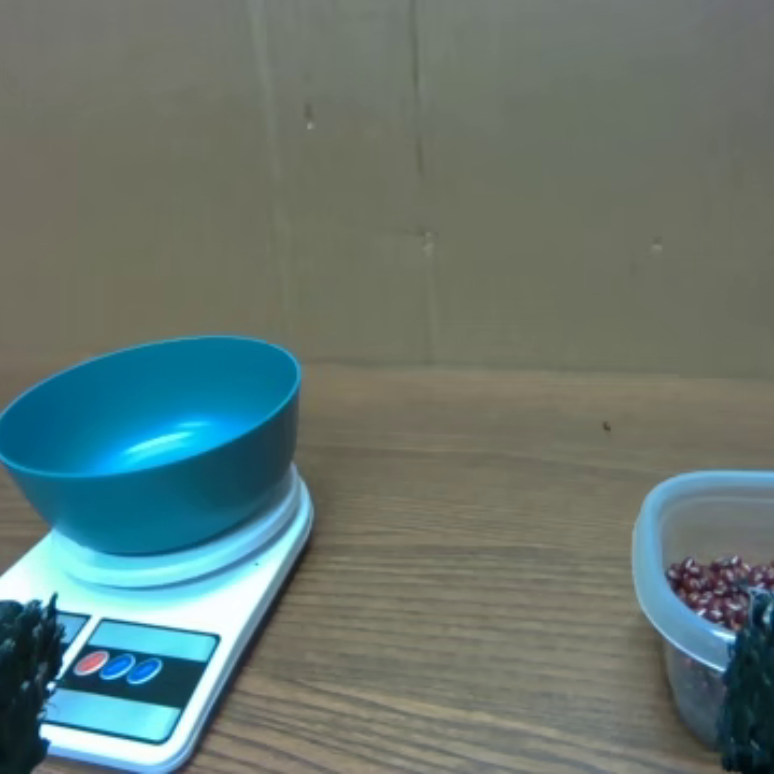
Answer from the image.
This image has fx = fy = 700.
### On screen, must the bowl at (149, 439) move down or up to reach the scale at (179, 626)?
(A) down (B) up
(A)

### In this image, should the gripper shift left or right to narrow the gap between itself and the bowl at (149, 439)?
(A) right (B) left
(B)

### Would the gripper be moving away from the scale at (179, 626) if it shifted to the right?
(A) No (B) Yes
(B)

